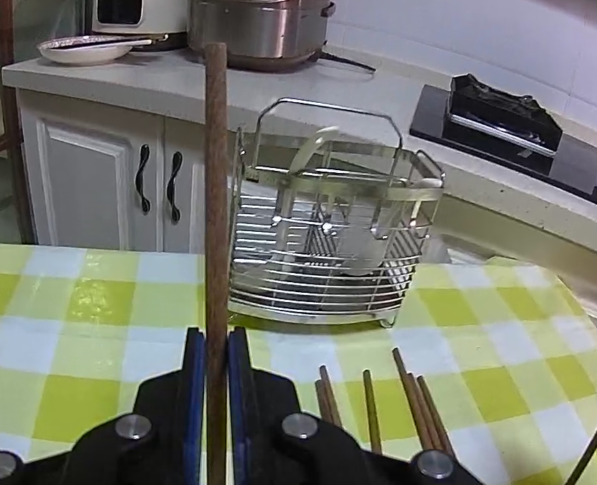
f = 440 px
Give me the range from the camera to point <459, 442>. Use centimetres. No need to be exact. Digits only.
30
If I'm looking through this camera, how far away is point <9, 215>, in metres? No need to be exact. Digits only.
1.03
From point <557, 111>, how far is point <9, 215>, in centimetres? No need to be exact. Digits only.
149
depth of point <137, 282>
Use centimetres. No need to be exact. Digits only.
38
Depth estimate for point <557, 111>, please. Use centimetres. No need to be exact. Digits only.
93
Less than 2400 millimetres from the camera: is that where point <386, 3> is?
Yes.
